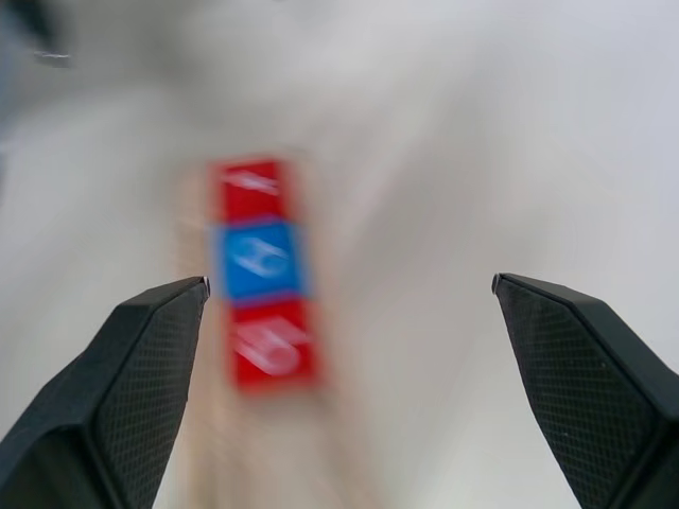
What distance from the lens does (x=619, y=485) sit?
0.206 feet

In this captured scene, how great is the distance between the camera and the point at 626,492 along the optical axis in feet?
0.203

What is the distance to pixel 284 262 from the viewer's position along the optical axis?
16.8cm

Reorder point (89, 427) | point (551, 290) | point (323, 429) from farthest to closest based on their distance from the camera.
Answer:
1. point (323, 429)
2. point (551, 290)
3. point (89, 427)

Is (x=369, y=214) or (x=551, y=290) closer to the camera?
(x=551, y=290)

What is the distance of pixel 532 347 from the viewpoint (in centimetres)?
8.7

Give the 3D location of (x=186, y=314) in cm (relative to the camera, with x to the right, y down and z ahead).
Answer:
(-3.1, 1.3, 8.9)

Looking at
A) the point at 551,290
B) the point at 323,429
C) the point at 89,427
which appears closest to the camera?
the point at 89,427

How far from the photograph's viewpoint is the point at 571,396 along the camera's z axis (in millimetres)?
73

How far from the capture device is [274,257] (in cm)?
16.8

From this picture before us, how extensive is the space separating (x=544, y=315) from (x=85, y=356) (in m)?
0.081

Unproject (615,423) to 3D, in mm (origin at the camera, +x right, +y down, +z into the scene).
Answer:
(43, 26, 62)

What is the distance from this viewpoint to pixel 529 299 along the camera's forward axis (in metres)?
0.087

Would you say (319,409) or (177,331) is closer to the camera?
(177,331)

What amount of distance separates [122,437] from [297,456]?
96 millimetres

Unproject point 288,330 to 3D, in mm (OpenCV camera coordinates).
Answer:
(-17, 29, 158)

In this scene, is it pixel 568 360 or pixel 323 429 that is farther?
pixel 323 429

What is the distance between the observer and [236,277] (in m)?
0.164

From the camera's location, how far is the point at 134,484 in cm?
6.5

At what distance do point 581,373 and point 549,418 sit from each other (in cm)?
1.7

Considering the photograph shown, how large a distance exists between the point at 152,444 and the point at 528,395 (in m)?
0.076

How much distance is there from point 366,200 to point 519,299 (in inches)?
4.17
